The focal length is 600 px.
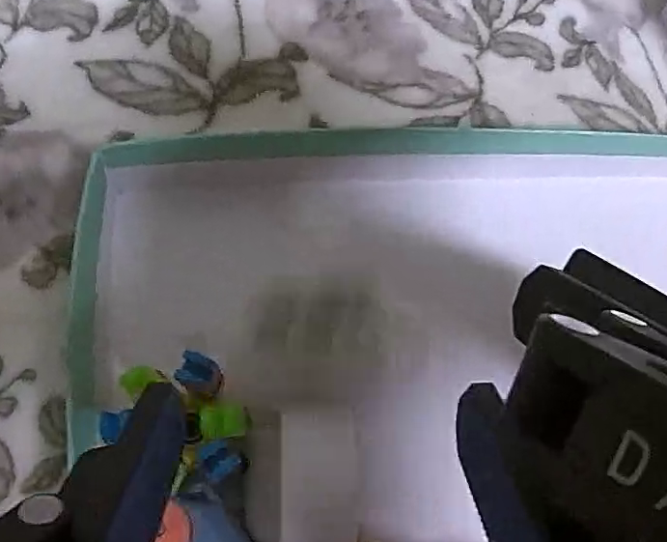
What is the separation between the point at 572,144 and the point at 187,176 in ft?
0.48

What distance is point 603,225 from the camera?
9.03 inches

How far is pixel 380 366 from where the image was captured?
198 millimetres

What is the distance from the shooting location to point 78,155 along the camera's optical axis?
207 millimetres

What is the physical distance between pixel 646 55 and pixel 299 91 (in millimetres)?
192

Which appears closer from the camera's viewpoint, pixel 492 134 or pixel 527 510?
pixel 527 510

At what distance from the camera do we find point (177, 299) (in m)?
0.20

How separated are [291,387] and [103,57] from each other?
0.517ft

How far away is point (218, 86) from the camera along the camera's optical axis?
0.23 meters

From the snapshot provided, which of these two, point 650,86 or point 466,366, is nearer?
point 466,366

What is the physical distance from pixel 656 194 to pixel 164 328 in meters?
0.21

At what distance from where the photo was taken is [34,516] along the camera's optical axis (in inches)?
2.85

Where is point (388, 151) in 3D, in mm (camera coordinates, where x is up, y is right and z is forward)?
(42, 20, 207)

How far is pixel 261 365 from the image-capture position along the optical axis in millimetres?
193

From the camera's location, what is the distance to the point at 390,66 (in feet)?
0.80

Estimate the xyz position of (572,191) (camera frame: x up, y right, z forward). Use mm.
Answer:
(32, 100, 232)

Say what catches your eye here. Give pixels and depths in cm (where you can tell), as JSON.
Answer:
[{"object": "teal-rimmed tray", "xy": [83, 276], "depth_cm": 17.1}, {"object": "white charger", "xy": [317, 508], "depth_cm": 13.6}, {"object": "small green-and-blue toy", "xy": [189, 402]}]

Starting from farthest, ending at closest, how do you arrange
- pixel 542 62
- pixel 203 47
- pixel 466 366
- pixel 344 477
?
pixel 542 62, pixel 203 47, pixel 466 366, pixel 344 477
